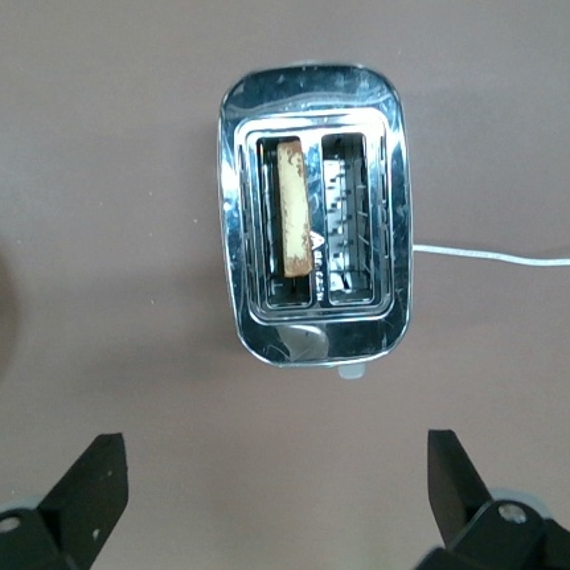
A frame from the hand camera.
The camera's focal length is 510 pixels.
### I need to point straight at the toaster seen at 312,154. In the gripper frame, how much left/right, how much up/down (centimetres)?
It's 1.4cm right and 11.1cm up.

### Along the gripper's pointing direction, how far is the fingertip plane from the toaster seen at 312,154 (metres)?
Around 0.262m forward.

